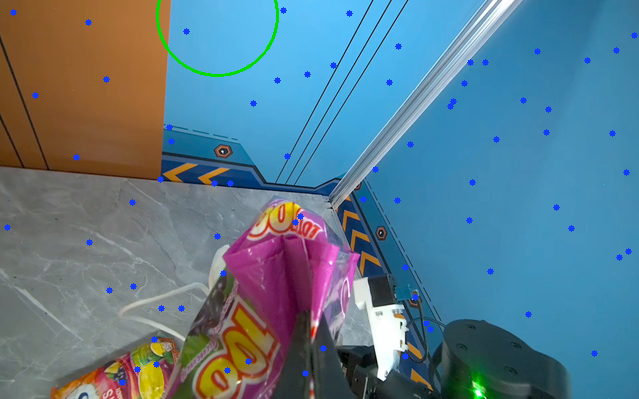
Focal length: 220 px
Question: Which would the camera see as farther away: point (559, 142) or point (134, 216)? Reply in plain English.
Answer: Of point (559, 142) and point (134, 216), the more distant from the viewpoint is point (134, 216).

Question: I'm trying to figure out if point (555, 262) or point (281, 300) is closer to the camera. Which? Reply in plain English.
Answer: Out of point (555, 262) and point (281, 300), closest to the camera is point (281, 300).

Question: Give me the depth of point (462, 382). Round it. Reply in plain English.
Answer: Looking through the camera, point (462, 382) is about 15 cm away.

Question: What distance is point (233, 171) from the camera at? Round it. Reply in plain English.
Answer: The distance between the camera and point (233, 171) comes out to 66 cm.

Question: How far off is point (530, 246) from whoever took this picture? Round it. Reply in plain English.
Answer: From the viewpoint of this photo, point (530, 246) is 44 cm away.

